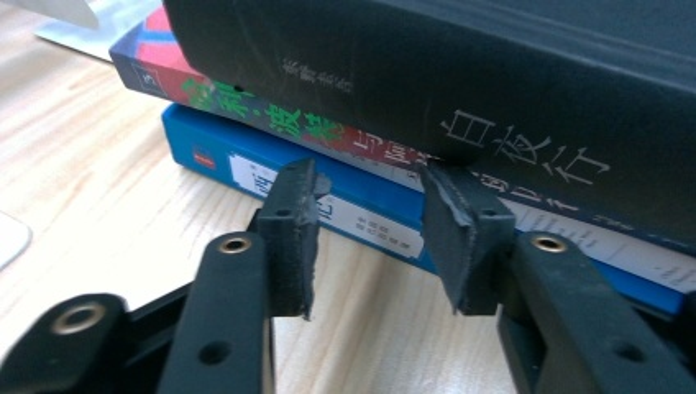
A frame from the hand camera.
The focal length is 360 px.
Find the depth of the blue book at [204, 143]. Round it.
roughly 6 inches
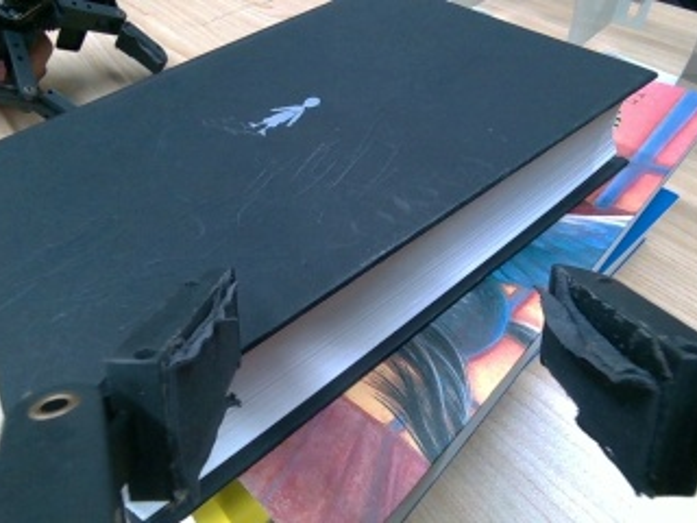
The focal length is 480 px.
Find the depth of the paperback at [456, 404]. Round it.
roughly 5 inches
